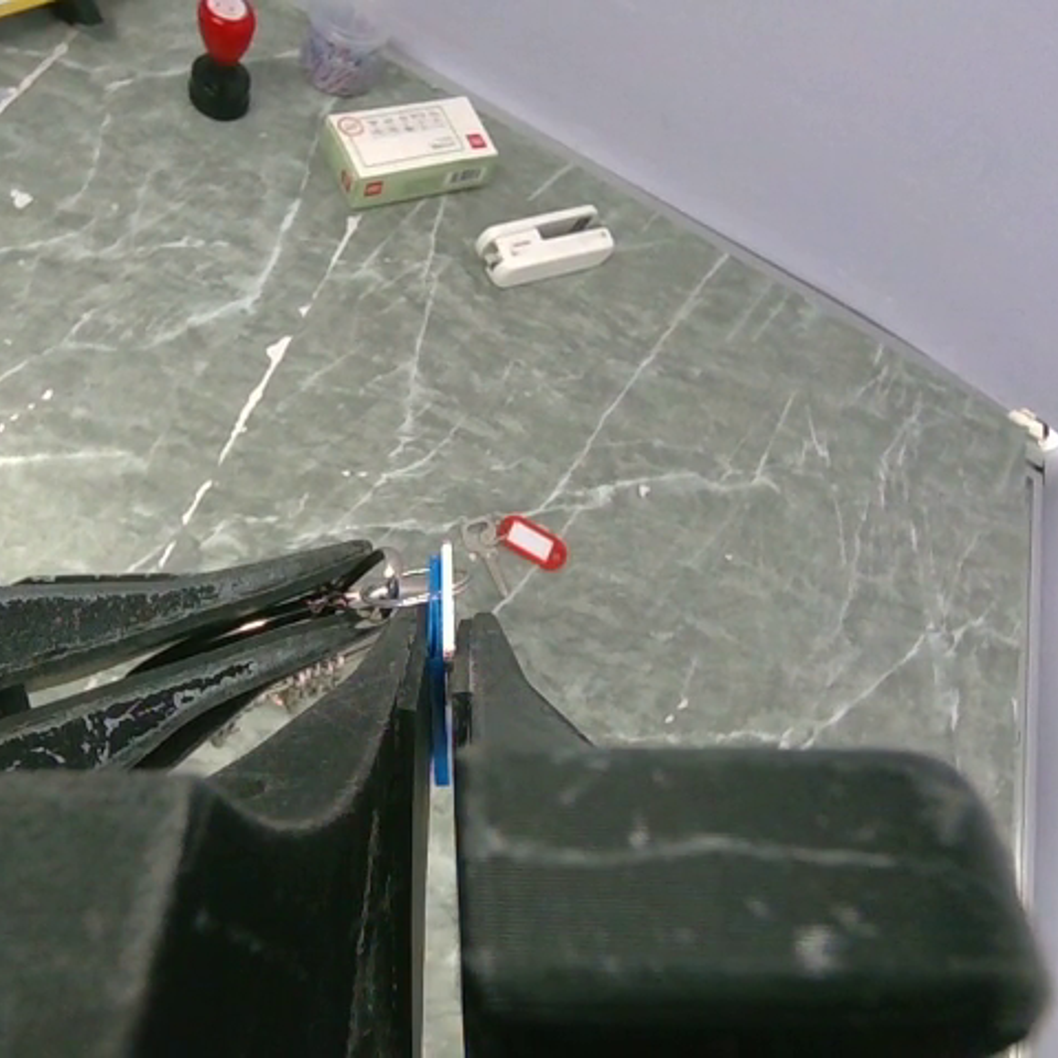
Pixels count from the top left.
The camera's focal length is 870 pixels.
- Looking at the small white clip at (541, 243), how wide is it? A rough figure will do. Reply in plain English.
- It's about 4 cm across.
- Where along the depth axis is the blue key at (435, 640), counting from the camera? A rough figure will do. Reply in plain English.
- About 13 cm from the camera.
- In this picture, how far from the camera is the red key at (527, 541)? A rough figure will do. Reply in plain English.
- Its depth is about 55 cm.
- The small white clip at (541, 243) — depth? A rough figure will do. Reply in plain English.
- It's about 62 cm away.
